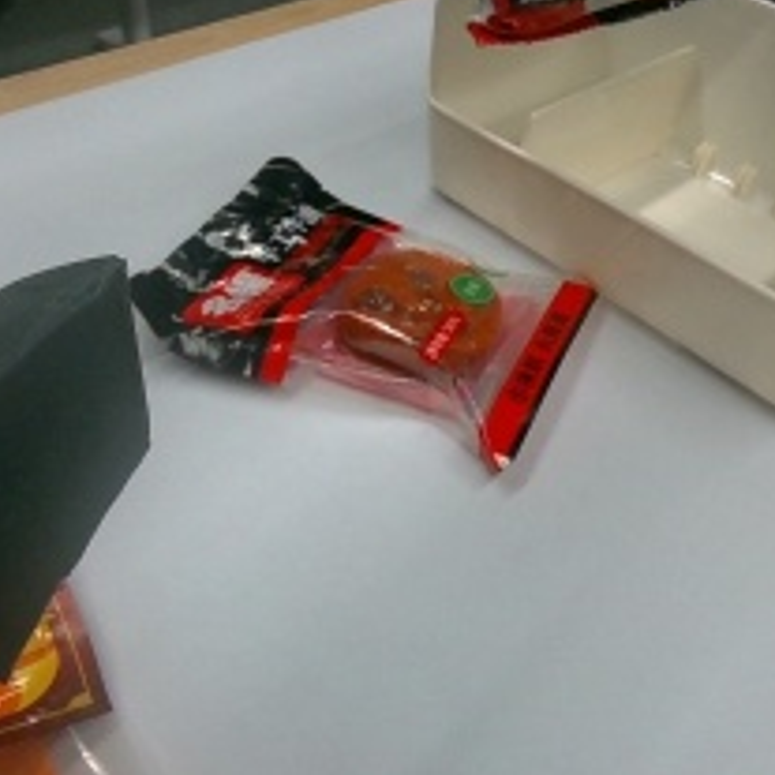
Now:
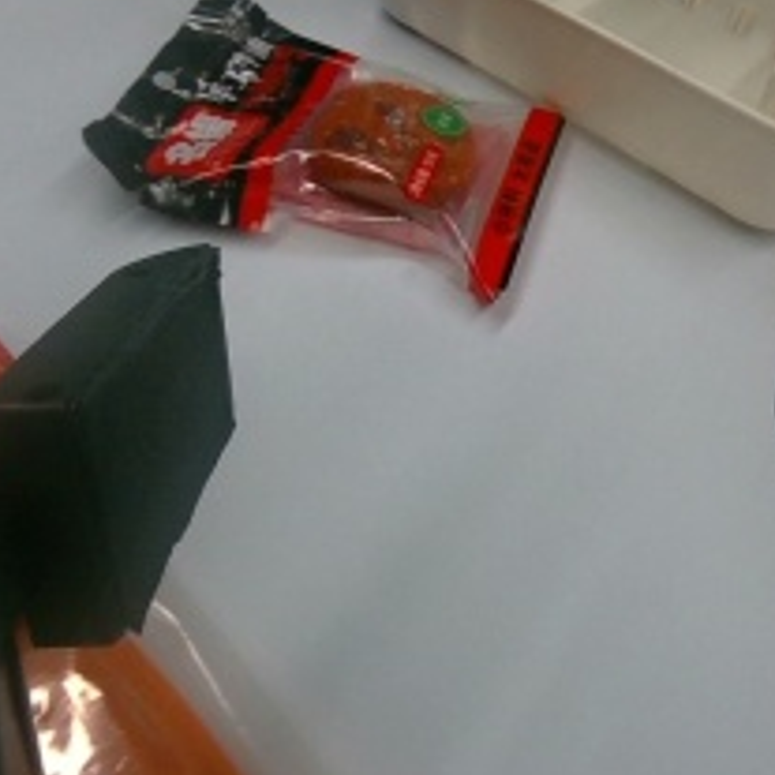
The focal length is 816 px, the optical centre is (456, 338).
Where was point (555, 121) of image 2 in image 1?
[587, 295]
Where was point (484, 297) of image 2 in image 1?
[493, 464]
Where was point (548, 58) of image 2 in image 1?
[581, 234]
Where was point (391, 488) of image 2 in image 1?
[367, 660]
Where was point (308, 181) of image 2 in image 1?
[332, 339]
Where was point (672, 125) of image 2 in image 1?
[699, 304]
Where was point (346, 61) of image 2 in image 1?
[388, 230]
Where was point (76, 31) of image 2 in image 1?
[150, 193]
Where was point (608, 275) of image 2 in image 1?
[628, 451]
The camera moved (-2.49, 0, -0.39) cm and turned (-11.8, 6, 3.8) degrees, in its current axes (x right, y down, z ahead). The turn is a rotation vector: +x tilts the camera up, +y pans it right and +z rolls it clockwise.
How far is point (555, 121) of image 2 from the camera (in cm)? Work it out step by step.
Same point in image 1: (587, 295)
Lens distortion: small
Without the rotation = (587, 295) rotated by (11.8, -6, -3.8) degrees = (494, 118)
Parallax in x = 494 − 555 = -61 px
Pixels from centre = 494 − 456 = 38 px
Depth = (focal length × move right − pixels from centre × move ahead) / parallax = (816 × (-2.49) − 38 × (-0.39)) / (-61) = (-2031.84 − (-14.82)) / (-61) = -2017.02 / (-61) = 33.1 cm
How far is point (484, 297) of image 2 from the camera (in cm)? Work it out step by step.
Same point in image 1: (493, 464)
Lens distortion: small
Without the rotation = (493, 464) rotated by (11.8, -6, -3.8) degrees = (410, 295)
Parallax in x = 410 − 484 = -74 px
Pixels from centre = 410 − 456 = -46 px
Depth = (focal length × move right − pixels from centre × move ahead) / parallax = (816 × (-2.49) − (-46) × (-0.39)) / (-74) = (-2031.84 − 17.94) / (-74) = -2049.78 / (-74) = 27.7 cm
